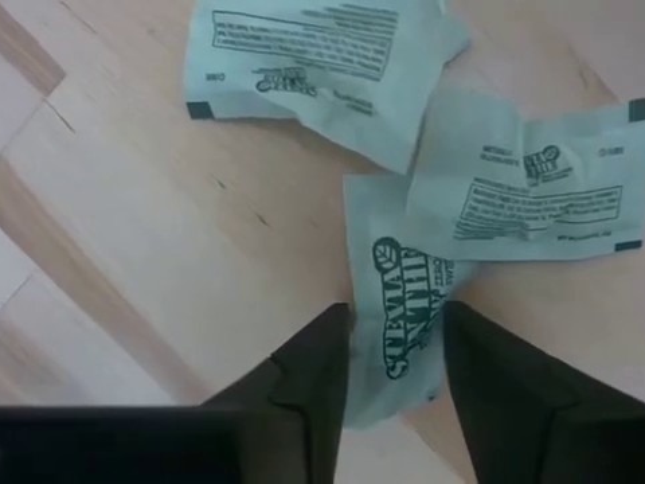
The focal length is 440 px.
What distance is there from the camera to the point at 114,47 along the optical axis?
0.105 m

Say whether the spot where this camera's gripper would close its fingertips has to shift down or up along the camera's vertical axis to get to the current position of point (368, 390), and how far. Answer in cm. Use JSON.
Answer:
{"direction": "down", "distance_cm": 1.8}

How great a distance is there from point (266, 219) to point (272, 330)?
28mm

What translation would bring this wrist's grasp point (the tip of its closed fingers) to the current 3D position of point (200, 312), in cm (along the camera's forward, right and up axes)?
(0.7, -5.0, 0.1)

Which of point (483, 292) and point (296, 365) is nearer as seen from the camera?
point (296, 365)

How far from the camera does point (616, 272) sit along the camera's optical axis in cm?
9.5

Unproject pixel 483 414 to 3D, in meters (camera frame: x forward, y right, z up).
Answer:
(0.078, 0.030, -0.032)

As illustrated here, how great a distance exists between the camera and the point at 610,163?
0.291 ft

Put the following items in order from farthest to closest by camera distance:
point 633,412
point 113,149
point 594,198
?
1. point 113,149
2. point 594,198
3. point 633,412

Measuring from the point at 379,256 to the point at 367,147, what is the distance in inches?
0.98

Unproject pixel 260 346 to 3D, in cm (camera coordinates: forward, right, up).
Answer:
(11.4, -1.6, -2.7)

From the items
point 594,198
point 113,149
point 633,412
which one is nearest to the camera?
point 633,412

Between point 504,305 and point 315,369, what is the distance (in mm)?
55

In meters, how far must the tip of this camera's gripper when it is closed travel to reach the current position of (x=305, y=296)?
0.024

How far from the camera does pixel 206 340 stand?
0.116 meters

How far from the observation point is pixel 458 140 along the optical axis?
9.2 centimetres

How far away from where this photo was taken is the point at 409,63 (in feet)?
0.302

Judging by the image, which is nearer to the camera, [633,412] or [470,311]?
[633,412]

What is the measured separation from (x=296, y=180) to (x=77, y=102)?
57 mm

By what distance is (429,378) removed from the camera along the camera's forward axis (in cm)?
10.5

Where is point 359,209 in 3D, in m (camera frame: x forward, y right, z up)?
(0.101, 0.009, 0.008)

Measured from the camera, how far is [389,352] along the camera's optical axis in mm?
104

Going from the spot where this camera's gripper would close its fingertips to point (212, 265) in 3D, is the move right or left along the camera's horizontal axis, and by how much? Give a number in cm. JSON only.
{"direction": "left", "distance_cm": 4.6}

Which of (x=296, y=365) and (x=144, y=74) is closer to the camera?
(x=296, y=365)

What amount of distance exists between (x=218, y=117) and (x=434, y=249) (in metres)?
0.059

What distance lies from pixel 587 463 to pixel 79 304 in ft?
0.395

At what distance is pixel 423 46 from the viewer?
9.1cm
